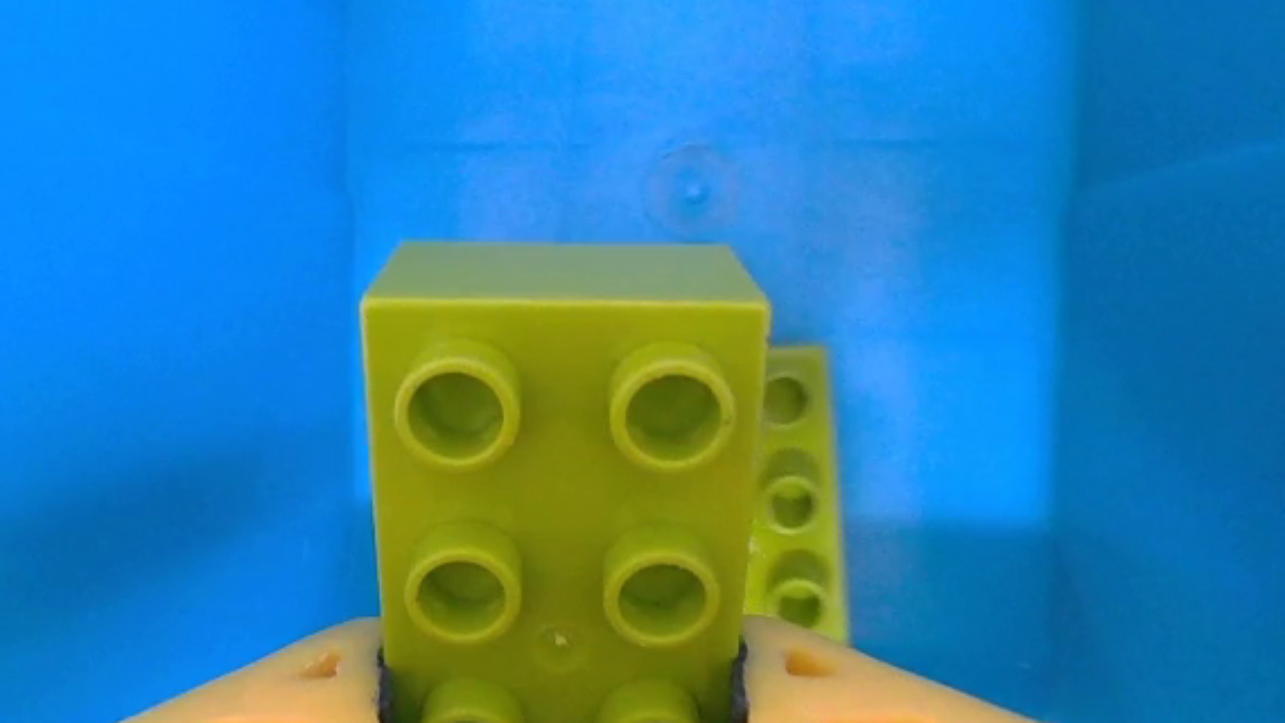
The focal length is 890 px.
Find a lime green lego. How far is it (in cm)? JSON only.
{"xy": [563, 394], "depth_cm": 6.9}
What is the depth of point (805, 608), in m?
0.141
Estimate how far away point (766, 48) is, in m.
0.157
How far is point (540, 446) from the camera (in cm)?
7.1
